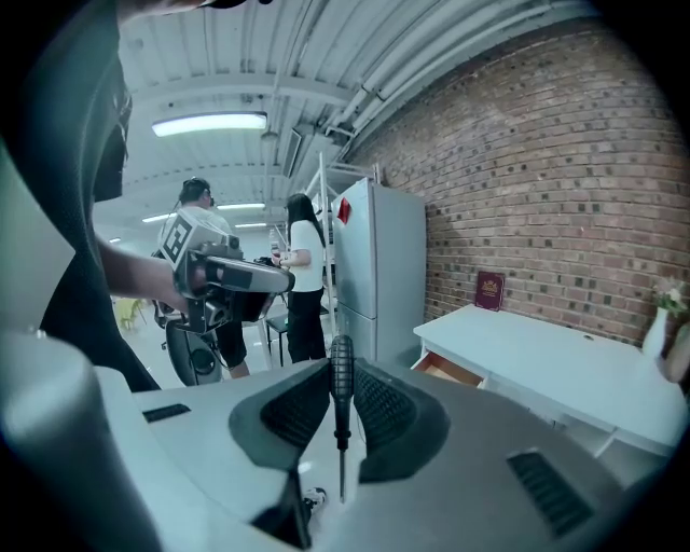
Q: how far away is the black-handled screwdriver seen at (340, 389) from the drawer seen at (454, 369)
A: About 29.7 in
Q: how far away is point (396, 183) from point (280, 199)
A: About 133.6 in
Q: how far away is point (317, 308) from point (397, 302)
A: About 21.7 in
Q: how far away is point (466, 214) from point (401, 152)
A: About 33.5 in
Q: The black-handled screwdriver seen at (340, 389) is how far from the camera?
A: About 3.9 in
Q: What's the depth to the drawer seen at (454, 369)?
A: About 22.7 in
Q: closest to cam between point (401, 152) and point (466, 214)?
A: Point (466, 214)
